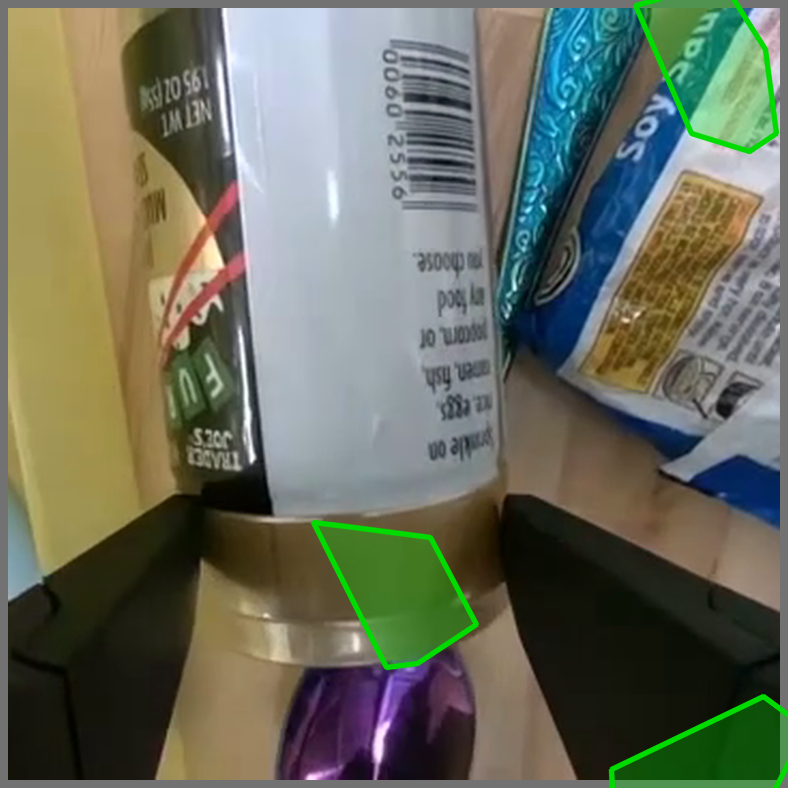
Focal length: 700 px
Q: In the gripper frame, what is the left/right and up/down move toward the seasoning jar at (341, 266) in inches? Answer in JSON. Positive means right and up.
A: {"right_in": -0.1, "up_in": 1.6}
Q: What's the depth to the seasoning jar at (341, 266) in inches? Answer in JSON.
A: {"result_in": 3.6}
